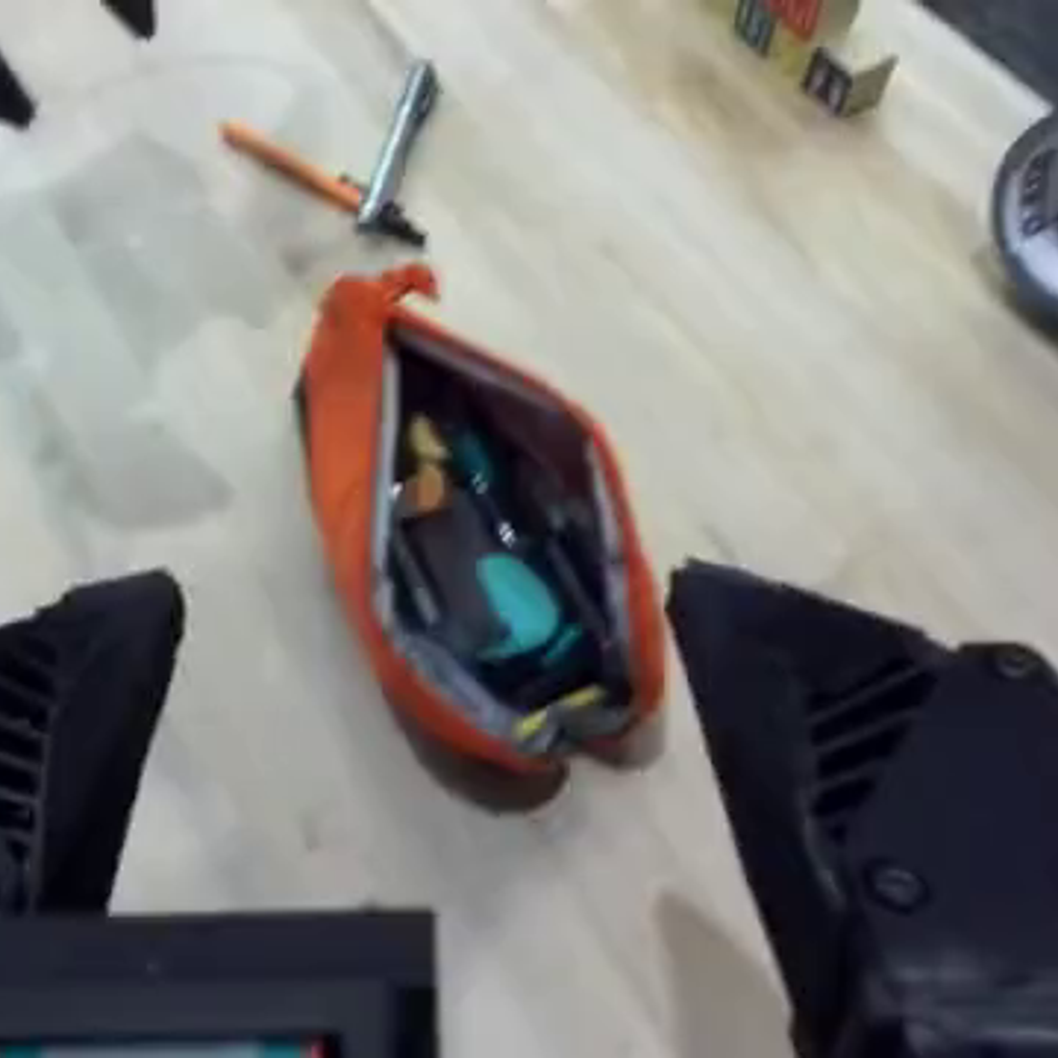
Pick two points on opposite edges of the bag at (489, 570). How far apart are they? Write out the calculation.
Real size: about 20.3 cm
Opposite edges: (397, 270), (551, 770)
Size in the image = sqrt((551 - 397)^2 + (770 - 270)^2) = 523 px
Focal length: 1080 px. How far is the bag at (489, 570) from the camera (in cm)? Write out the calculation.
Distance from the camera = focal length * real size / size in the image = 1080 * 20.3 / 523 = 41.9 cm
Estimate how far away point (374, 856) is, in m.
0.41
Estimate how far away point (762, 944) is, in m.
0.39
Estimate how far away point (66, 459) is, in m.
0.50
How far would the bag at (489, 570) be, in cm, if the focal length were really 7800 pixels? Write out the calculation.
Distance from the camera = focal length * real size / size in the image = 7800 * 20.3 / 523 = 302.8 cm
